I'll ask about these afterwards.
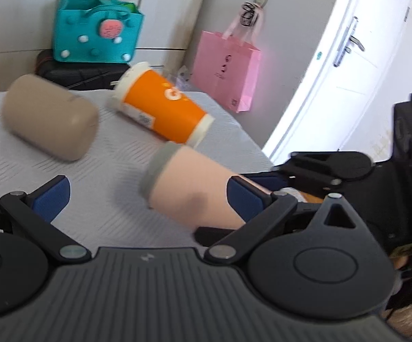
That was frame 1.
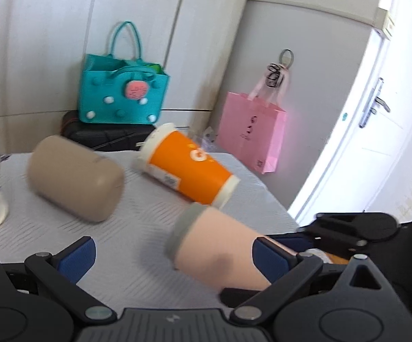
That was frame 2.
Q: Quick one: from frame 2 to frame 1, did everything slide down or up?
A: Up.
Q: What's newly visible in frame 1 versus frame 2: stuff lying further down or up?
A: Down.
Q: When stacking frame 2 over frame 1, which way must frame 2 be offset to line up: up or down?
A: Up.
